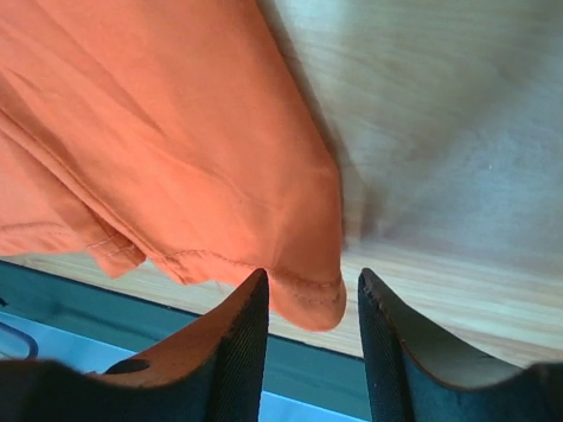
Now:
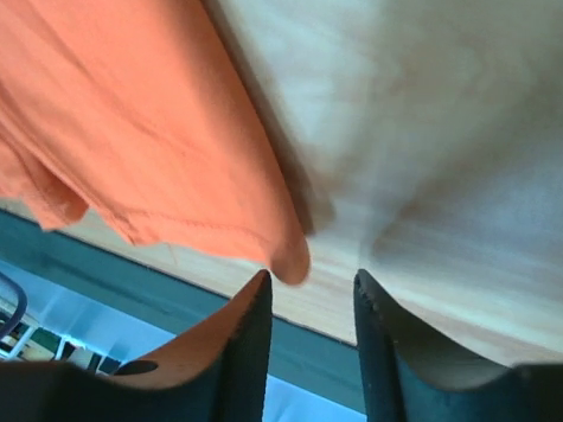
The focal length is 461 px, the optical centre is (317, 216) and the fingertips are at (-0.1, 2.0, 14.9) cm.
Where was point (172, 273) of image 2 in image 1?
[193, 310]
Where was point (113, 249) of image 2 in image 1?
[132, 293]
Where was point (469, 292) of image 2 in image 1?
[472, 303]
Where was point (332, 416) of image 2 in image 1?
out of view
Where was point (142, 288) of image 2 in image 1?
[160, 327]
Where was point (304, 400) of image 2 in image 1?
[317, 417]
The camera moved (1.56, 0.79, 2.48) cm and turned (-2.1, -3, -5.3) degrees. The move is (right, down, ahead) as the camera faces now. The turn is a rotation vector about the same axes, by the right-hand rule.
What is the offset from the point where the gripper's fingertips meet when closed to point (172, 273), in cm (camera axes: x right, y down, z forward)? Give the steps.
Match in image 1: (193, 310)
Lens distortion: small
Without the rotation = (193, 310) rotated by (2.1, 3, 5.3) degrees = (212, 281)
Parallax in x = 212 − 172 = 40 px
Pixels from centre = 212 − 317 = -105 px
Depth = (focal length × move right − pixels from centre × move ahead) ÷ parallax = (461 × 1.56 − (-105) × 2.48) ÷ 40 = (719.16 − (-260.4)) ÷ 40 = 979.56 ÷ 40 = 24.5 cm
Right of the camera = (x − centre x) × depth ÷ focal length = (172 − 317) × 24.5 ÷ 461 = -7.7 cm
Down from the camera = (y − centre y) × depth ÷ focal length = (273 − 216) × 24.5 ÷ 461 = 3.0 cm
Offset = (right, down, depth) − fingertips = (-7.7, 3.0, 24.5) − (-0.1, 2.0, 14.9) = (-7.6, 1.0, 9.6) cm
Would closing now pinch that exact spot? no
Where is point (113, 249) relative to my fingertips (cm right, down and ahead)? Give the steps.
Match in image 1: (132, 293)
Lens distortion: small
Without the rotation = (132, 293) rotated by (2.1, 3, 5.3) degrees = (155, 259)
Parallax in x = 155 − 113 = 42 px
Pixels from centre = 155 − 317 = -162 px
Depth = (focal length × move right − pixels from centre × move ahead) ÷ parallax = (461 × 1.56 − (-162) × 2.48) ÷ 42 = (719.16 − (-401.76)) ÷ 42 = 1120.92 ÷ 42 = 26.7 cm
Right of the camera = (x − centre x) × depth ÷ focal length = (113 − 317) × 26.7 ÷ 461 = -11.8 cm
Down from the camera = (y − centre y) × depth ÷ focal length = (249 − 216) × 26.7 ÷ 461 = 1.9 cm
Offset = (right, down, depth) − fingertips = (-11.8, 1.9, 26.7) − (-0.1, 2.0, 14.9) = (-11.7, -0.1, 11.8) cm
Would closing now pinch that exact spot? no
